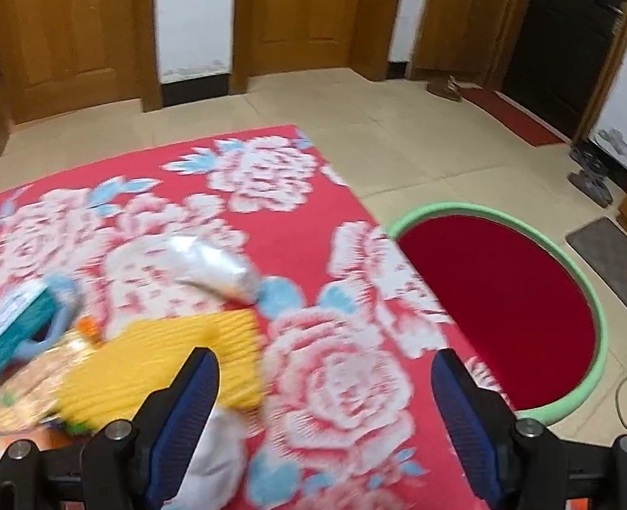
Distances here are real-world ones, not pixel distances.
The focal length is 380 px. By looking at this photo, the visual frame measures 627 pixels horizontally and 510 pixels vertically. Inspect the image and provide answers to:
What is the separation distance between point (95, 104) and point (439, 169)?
1.732 meters

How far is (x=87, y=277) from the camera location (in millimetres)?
257

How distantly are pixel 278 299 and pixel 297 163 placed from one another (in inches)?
7.00

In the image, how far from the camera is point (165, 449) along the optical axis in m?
0.071

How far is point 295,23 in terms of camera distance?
1850 mm

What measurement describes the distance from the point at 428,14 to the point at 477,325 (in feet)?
7.034

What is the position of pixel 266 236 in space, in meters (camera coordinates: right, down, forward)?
(-0.039, -0.015, 0.307)

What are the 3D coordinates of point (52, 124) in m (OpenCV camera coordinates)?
(-1.342, -0.664, 1.501)

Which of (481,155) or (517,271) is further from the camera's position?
(481,155)

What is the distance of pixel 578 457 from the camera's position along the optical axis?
0.060 m

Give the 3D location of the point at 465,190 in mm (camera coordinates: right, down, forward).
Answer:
(593, -253, 1369)

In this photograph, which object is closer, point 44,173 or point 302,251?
point 302,251

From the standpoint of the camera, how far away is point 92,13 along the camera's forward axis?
129.1 centimetres

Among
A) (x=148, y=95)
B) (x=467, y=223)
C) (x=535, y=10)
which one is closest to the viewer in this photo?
(x=467, y=223)

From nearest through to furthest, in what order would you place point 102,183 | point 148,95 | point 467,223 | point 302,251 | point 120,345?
point 120,345 → point 302,251 → point 102,183 → point 467,223 → point 148,95

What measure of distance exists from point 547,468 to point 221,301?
231 mm

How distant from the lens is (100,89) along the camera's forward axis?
157.6 cm

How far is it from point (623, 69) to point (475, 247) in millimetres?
2172

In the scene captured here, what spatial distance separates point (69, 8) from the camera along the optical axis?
121.6 centimetres

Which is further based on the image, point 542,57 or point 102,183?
point 542,57

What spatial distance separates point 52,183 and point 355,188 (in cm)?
106.9

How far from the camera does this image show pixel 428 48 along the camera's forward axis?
207.5 centimetres

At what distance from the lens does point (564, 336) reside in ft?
1.082
